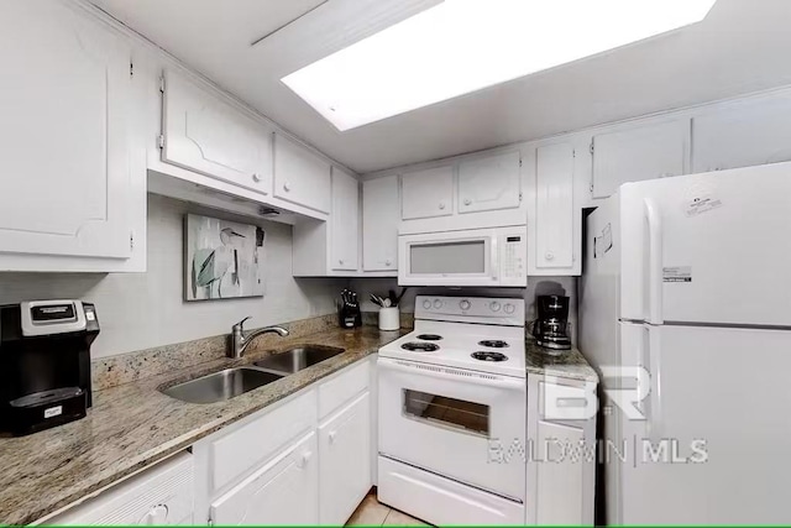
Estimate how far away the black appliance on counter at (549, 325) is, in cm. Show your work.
Edge pixels: (552, 294), (552, 349)
Physical size ~ 34.6 cm
Size in pixels = 349 - 294 = 55 px
Focal length ~ 290 px
Depth = focal length * physical size / size in pixels = 290 * 34.6 / 55 = 182.4 cm
